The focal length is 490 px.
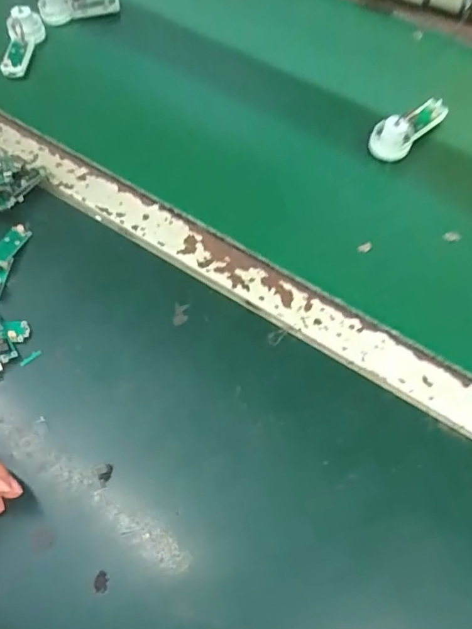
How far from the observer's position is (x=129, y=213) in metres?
0.478

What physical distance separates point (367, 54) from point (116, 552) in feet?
2.117

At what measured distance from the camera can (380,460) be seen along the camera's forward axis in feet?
1.123

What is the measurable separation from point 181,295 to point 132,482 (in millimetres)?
164

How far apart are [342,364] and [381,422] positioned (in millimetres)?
57

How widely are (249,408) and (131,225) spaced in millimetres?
211

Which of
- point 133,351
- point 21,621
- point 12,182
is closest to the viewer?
point 21,621

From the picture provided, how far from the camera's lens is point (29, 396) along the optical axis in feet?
1.226

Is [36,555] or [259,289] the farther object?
[259,289]

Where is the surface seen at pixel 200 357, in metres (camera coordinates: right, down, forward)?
(-0.029, 0.036, 0.394)

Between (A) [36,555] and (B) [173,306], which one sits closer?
(A) [36,555]

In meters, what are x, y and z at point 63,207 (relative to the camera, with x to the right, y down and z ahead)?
(-0.167, -0.100, 0.491)

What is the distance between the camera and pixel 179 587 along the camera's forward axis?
31.4cm

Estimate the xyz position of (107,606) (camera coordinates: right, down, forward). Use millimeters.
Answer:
(-88, 199, 307)

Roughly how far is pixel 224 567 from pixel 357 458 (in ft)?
0.402

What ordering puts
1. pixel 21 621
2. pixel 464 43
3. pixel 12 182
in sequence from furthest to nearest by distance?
pixel 464 43 > pixel 12 182 > pixel 21 621

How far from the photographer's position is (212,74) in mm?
652

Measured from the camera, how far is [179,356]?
394mm

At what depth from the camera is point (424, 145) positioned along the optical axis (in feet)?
1.784

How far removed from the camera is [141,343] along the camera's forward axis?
0.401m

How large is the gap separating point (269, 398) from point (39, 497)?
0.183 meters

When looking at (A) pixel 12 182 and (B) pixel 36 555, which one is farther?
(A) pixel 12 182

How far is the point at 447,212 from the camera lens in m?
0.492
